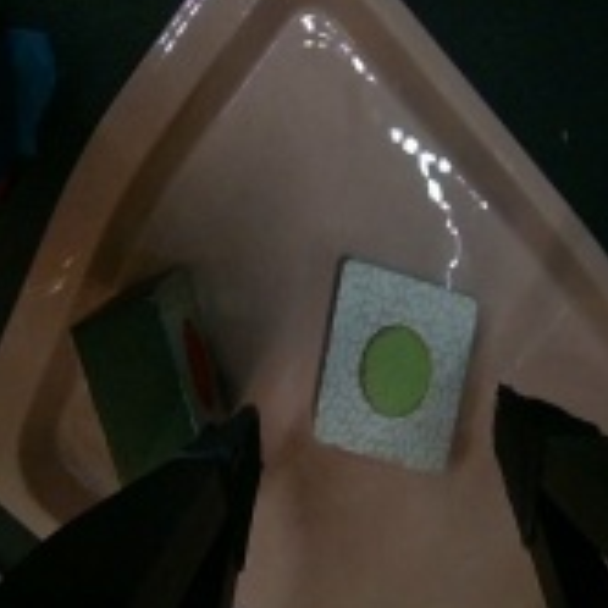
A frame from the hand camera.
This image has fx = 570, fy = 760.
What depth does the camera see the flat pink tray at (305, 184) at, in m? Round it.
0.17
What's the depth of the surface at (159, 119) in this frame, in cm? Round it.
15
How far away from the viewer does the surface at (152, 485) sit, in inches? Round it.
4
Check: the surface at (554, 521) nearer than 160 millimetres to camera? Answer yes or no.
yes
